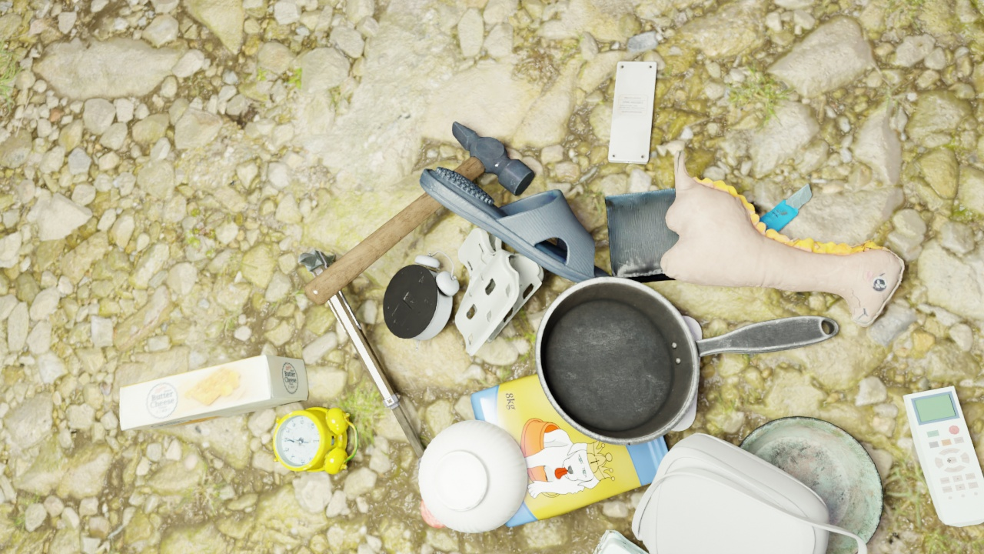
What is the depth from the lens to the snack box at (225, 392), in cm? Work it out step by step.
Opposite edges: (118, 413), (306, 373)
True size parallel to the image plane: about 24.7 cm
Size in the image = sqrt((306 - 118)^2 + (413 - 373)^2) = 192 px
Focal length: about 710 px
Distance from the camera = focal length * true size / size in the image = 710 * 24.7 / 192 = 91.3 cm
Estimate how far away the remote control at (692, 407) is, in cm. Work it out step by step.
Opposite edges: (693, 318), (682, 431)
True size parallel to the image plane: about 13.5 cm
Size in the image = sqrt((693 - 682)^2 + (431 - 318)^2) = 114 px
Distance from the camera = focal length * true size / size in the image = 710 * 13.5 / 114 = 84.1 cm
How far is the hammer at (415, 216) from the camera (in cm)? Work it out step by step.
Opposite edges: (474, 130), (316, 303)
True size parallel to the image plane: about 28.7 cm
Size in the image = sqrt((474 - 316)^2 + (303 - 130)^2) = 234 px
Distance from the camera = focal length * true size / size in the image = 710 * 28.7 / 234 = 87.1 cm
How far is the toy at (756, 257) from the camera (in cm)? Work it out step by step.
Opposite edges: (667, 210), (880, 311)
True size parallel to the image plane: about 26.9 cm
Size in the image = sqrt((880 - 667)^2 + (311 - 210)^2) = 236 px
Distance from the camera = focal length * true size / size in the image = 710 * 26.9 / 236 = 80.9 cm
